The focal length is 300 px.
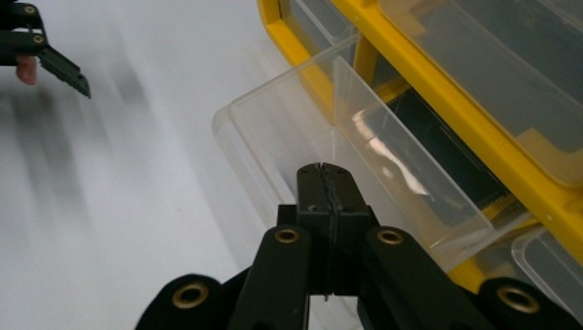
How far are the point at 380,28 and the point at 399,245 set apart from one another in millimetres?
116

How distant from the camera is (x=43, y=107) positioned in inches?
11.75

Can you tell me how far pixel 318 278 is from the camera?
0.08 m

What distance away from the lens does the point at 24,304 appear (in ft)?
0.75

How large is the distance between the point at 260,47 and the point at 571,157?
263 millimetres

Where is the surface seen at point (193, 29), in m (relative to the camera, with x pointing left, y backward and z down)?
(0.105, -0.320, -0.145)

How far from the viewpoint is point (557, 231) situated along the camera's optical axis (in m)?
0.11

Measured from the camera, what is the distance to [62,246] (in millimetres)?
242

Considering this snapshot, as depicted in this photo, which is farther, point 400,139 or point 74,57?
point 74,57

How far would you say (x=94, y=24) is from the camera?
1.110ft

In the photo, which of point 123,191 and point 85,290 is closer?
point 85,290

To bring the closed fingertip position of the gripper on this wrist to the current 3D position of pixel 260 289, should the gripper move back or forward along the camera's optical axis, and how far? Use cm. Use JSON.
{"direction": "back", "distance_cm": 5.8}

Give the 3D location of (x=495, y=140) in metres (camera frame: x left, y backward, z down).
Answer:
(-0.080, -0.116, -0.009)

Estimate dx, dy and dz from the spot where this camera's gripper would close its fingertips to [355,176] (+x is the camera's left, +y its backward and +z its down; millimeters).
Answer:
(-43, -128, 3)

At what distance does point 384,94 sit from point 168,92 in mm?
202

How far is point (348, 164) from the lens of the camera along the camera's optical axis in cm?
24.5

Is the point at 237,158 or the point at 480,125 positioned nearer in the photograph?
the point at 480,125

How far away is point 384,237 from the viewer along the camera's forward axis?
0.07 m

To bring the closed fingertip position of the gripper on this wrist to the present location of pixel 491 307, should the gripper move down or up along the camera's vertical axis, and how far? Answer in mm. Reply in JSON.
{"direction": "down", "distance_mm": 19}

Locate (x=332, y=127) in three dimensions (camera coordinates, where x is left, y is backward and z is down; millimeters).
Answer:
(-35, -258, -32)

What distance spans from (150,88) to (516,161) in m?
0.30

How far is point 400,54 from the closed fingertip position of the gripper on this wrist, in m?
0.08

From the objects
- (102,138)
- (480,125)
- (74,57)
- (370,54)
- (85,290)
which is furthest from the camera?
(74,57)

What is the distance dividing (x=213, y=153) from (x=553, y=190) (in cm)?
22.4

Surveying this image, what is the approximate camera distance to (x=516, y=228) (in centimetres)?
12.5

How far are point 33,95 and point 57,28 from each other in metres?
0.09

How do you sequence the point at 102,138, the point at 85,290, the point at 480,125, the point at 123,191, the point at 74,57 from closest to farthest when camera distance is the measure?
the point at 480,125, the point at 85,290, the point at 123,191, the point at 102,138, the point at 74,57
